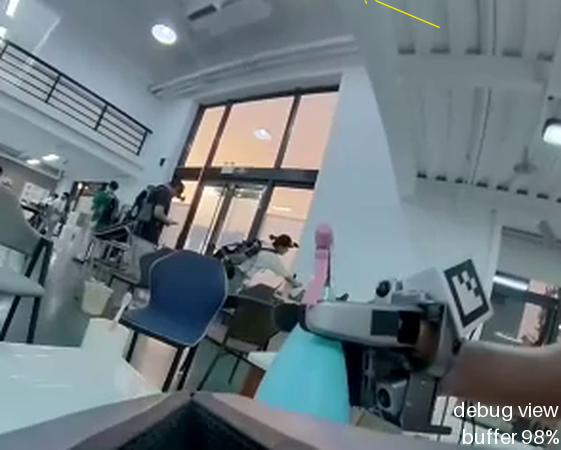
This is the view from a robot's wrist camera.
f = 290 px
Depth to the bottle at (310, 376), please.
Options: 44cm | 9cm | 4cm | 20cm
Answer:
20cm
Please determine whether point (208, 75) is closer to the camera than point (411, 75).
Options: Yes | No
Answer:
No
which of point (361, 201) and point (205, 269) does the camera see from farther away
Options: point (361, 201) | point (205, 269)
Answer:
point (361, 201)
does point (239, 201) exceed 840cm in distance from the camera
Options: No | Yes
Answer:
No
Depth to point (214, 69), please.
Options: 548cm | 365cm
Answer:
548cm
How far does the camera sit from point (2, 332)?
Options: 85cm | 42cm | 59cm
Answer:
85cm
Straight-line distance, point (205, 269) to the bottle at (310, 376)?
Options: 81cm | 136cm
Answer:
136cm
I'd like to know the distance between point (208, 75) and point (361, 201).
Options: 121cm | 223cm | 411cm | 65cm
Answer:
411cm
